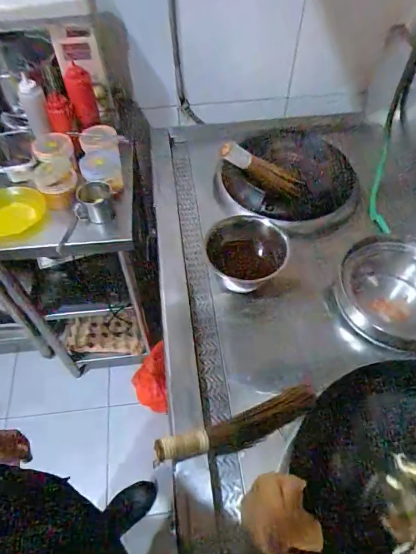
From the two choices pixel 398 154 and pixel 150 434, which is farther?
pixel 150 434

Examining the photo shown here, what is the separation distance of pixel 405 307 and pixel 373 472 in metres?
0.47

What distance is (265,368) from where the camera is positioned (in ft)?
3.60

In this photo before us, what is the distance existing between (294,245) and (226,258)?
23.2 cm

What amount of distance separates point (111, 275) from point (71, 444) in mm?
730

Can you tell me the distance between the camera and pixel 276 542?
0.66m

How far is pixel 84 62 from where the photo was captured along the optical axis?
1.04 meters

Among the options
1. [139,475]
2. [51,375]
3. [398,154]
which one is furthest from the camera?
[51,375]

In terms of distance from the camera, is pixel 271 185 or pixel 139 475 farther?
pixel 139 475

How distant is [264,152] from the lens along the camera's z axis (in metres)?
1.08

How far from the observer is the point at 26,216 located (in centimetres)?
98.6

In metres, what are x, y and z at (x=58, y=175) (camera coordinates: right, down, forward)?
(-0.395, -0.266, 1.026)

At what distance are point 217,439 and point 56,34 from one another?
104.5 cm

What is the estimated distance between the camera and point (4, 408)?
1561 mm

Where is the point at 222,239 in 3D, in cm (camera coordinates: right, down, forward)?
(4.0, -9.9, 102.4)

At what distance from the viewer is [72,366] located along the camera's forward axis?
5.161ft

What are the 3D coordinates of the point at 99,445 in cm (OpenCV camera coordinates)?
(-42.7, 66.0, 149.6)

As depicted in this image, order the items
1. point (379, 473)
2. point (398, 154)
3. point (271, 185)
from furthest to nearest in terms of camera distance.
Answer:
point (271, 185), point (398, 154), point (379, 473)

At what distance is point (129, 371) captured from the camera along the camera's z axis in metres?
1.54

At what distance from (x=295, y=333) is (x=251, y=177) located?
1.519ft

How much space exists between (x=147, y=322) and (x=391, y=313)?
2.804 feet

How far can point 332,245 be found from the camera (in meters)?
1.10

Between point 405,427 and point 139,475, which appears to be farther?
point 139,475
